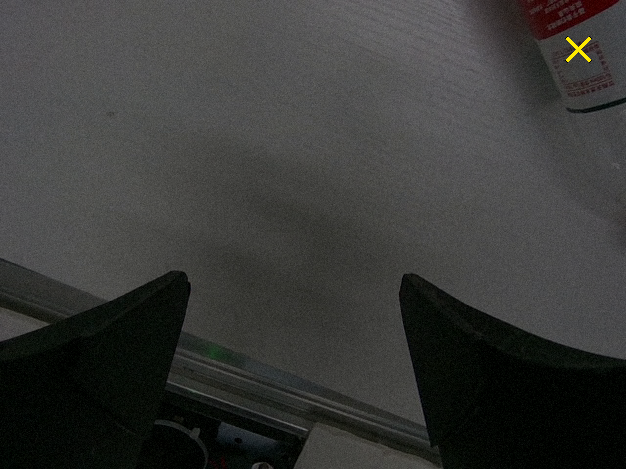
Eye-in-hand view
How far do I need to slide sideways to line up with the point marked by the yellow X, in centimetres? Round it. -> 12 to the right
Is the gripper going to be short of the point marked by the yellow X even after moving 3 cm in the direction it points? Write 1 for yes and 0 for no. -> 1
